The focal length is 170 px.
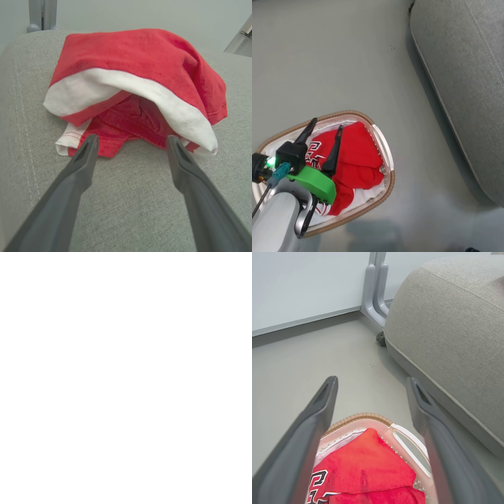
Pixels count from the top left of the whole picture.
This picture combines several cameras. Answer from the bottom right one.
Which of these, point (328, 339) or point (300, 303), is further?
point (328, 339)

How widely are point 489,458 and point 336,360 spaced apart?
53.9 cm

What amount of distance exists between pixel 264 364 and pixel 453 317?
21.50 inches

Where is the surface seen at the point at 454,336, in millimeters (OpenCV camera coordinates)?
(163, -89, 368)

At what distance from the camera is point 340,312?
2.147 ft

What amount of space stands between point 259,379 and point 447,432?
1.815ft

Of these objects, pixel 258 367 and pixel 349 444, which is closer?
pixel 349 444

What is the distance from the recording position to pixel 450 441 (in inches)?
2.77

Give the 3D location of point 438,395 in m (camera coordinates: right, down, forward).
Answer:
(0.165, 0.048, 0.478)

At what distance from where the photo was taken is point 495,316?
32.1 centimetres

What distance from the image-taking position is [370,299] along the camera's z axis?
0.68 meters

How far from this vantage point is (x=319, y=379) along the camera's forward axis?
522mm

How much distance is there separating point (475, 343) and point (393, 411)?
27.7 centimetres

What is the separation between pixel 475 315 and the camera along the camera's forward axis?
0.34 meters

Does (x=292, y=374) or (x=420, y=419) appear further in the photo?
(x=292, y=374)

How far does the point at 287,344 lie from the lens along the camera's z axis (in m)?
0.58

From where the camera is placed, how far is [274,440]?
390 millimetres
